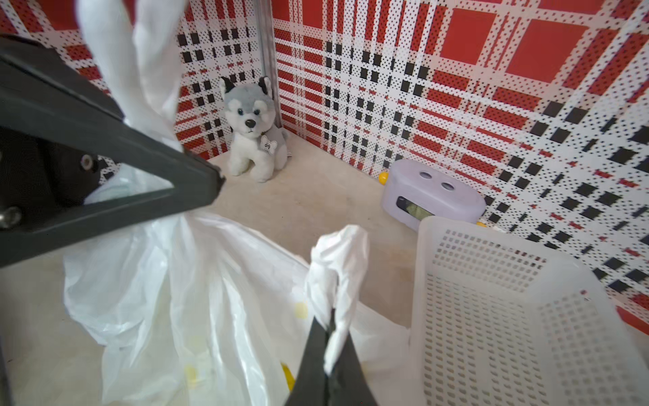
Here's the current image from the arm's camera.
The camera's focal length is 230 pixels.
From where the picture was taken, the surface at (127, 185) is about 4 in away.
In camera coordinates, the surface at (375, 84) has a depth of 22 in.
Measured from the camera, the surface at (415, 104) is 20 in away.
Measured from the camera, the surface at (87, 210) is 4 in away.
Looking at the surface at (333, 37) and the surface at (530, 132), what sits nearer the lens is the surface at (530, 132).
